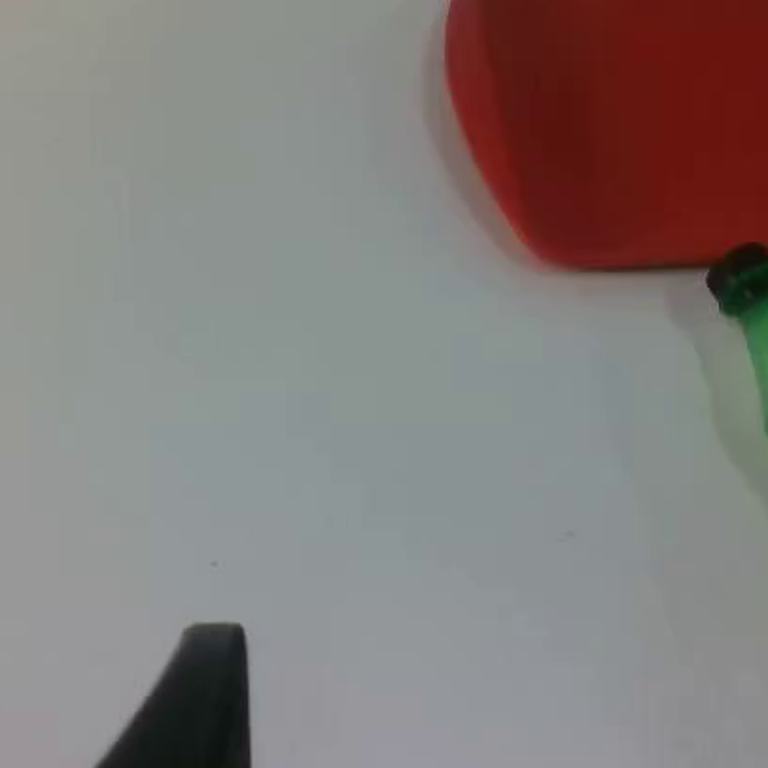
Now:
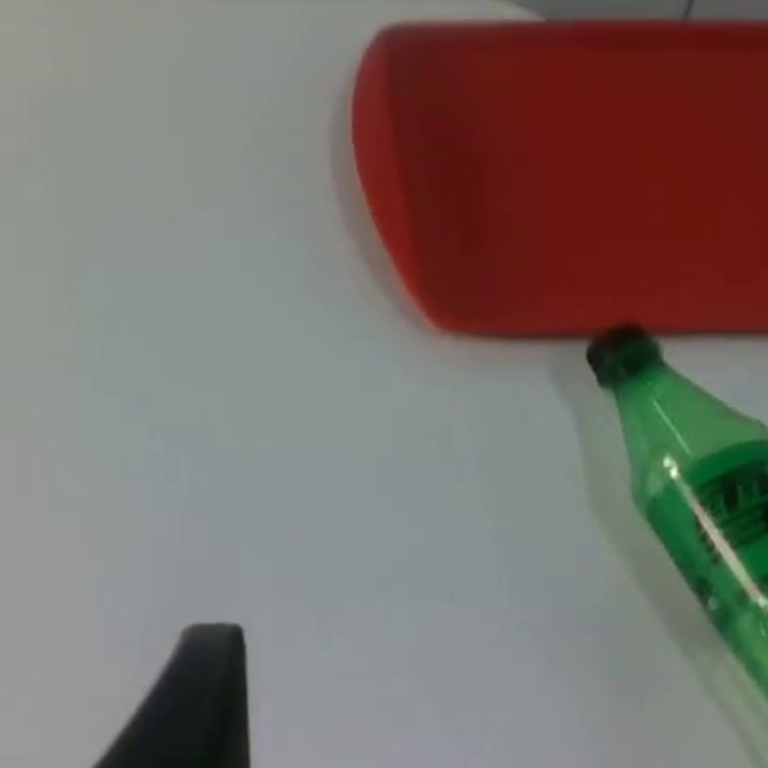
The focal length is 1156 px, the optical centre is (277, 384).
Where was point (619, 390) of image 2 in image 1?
[744, 316]
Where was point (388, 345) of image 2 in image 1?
[492, 282]
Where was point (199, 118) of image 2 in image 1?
[287, 65]
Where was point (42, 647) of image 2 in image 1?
[146, 592]
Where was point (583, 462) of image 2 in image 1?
[706, 394]
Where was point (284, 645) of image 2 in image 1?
[394, 587]
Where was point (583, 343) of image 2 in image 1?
[702, 269]
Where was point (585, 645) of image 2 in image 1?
[716, 583]
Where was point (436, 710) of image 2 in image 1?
[557, 650]
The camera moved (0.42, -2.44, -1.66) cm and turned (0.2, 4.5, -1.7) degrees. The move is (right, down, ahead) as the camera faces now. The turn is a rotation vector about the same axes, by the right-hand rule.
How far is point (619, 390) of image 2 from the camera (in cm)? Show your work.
Match in image 1: (744, 316)
Lens distortion: small
Corrected for the turn = (744, 316) rotated by (-0.2, -4.5, 1.7) degrees = (643, 334)
Shift in y = 334 - 390 = -56 px
Pixels from centre = 334 - 384 = -50 px
Depth = (focal length * move down - pixels from centre * move ahead) / shift = (1156 * (-2.44) - (-50) * (-1.66)) / (-56) = (-2820.64 - 83) / (-56) = -2903.64 / (-56) = 51.9 cm
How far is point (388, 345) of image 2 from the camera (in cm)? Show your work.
Match in image 1: (492, 282)
Lens distortion: small
Corrected for the turn = (492, 282) rotated by (-0.2, -4.5, 1.7) degrees = (402, 292)
Shift in y = 292 - 345 = -53 px
Pixels from centre = 292 - 384 = -92 px
Depth = (focal length * move down - pixels from centre * move ahead) / shift = (1156 * (-2.44) - (-92) * (-1.66)) / (-53) = (-2820.64 - 152.72) / (-53) = -2973.36 / (-53) = 56.1 cm
